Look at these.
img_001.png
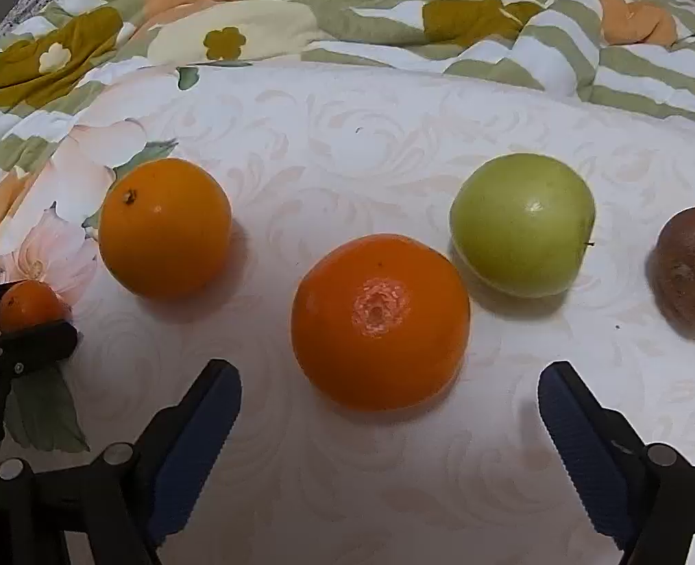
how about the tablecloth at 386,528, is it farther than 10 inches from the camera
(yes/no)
No
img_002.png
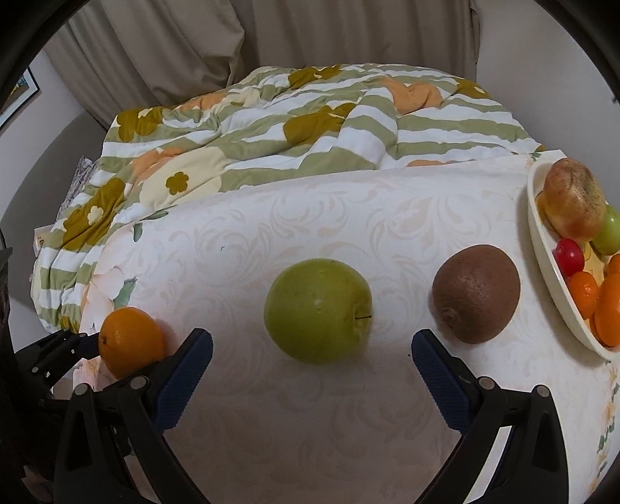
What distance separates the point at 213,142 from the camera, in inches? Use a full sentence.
The point at 213,142 has a depth from the camera of 24.0 inches.
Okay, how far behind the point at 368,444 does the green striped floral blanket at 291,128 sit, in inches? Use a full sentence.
The green striped floral blanket at 291,128 is farther from the camera than the point at 368,444 by 16.1 inches.
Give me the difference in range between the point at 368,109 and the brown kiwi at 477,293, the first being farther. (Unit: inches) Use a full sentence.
In this image, the point at 368,109 is behind the brown kiwi at 477,293 by roughly 14.5 inches.
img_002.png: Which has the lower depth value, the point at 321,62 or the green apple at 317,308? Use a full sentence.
Between the point at 321,62 and the green apple at 317,308, the one more in the foreground is the green apple at 317,308.
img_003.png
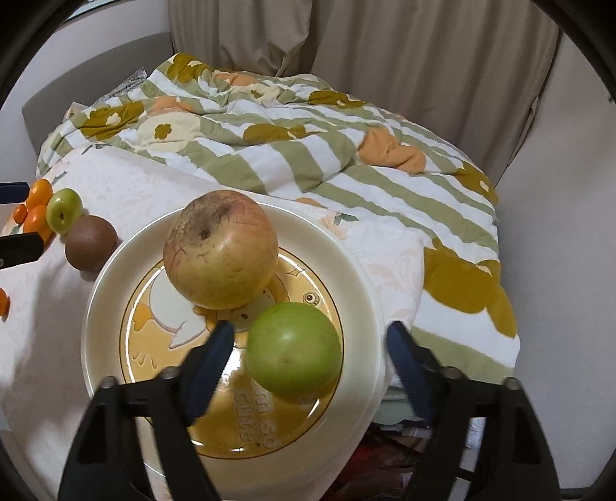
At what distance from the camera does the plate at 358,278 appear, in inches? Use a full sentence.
The plate at 358,278 is at a depth of 5.8 inches.
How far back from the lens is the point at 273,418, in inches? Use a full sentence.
From the viewpoint of this photo, the point at 273,418 is 4.7 inches away.
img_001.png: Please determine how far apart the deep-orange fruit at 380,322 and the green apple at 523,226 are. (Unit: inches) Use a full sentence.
Taking depth into account, the deep-orange fruit at 380,322 and the green apple at 523,226 are 2.2 inches apart.
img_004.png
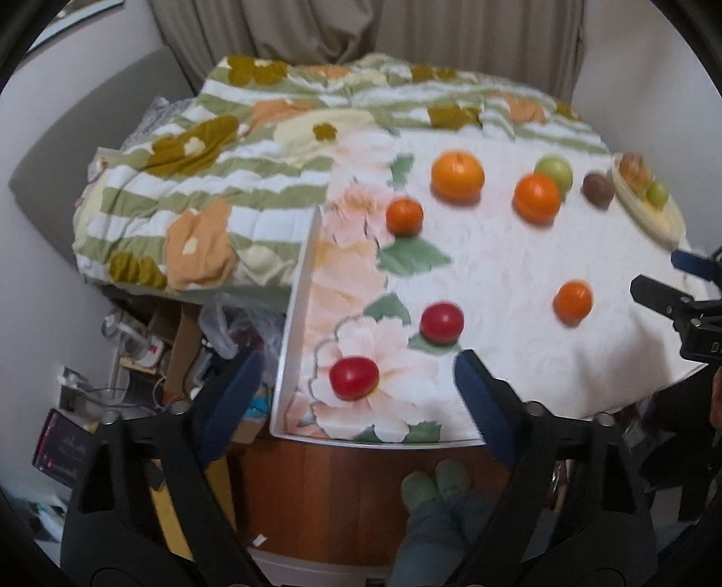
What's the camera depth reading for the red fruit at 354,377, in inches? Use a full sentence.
From where the picture was taken, the red fruit at 354,377 is about 7.1 inches away.
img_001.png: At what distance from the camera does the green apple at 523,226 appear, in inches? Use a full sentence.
The green apple at 523,226 has a depth from the camera of 5.0 inches.
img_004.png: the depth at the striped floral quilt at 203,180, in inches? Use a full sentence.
Seen from the camera, the striped floral quilt at 203,180 lies at a depth of 25.3 inches.
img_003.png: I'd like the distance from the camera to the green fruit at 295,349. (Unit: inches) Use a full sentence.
From where the picture was taken, the green fruit at 295,349 is about 4.0 inches away.
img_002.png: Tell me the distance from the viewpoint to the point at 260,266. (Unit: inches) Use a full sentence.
Measured from the camera, the point at 260,266 is 6.7 inches away.
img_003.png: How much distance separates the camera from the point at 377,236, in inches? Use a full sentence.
The range from the camera to the point at 377,236 is 8.2 inches.
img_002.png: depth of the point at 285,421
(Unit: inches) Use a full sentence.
The point at 285,421 has a depth from the camera of 4.7 inches.
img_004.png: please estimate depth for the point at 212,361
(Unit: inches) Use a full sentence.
Along the camera's viewing axis, the point at 212,361 is 27.4 inches out.
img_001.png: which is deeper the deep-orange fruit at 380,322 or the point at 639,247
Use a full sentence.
Of the deep-orange fruit at 380,322 and the point at 639,247, the one farther from the camera is the point at 639,247.
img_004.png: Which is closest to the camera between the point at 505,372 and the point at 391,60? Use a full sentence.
Of the point at 505,372 and the point at 391,60, the shallower in depth is the point at 505,372.
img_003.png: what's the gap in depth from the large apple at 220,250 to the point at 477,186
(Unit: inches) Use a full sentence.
The depth of the point at 477,186 minus the depth of the large apple at 220,250 comes out to 20.7 inches.
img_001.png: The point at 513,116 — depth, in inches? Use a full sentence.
From the lens, the point at 513,116 is about 8.1 inches away.
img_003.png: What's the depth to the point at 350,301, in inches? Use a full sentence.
Looking through the camera, the point at 350,301 is about 5.9 inches away.
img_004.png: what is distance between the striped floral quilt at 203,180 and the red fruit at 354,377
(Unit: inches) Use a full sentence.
Going straight from the striped floral quilt at 203,180 to the red fruit at 354,377 covers 28.0 inches.
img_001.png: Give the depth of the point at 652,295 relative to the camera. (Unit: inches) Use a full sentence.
Looking through the camera, the point at 652,295 is about 6.0 inches away.
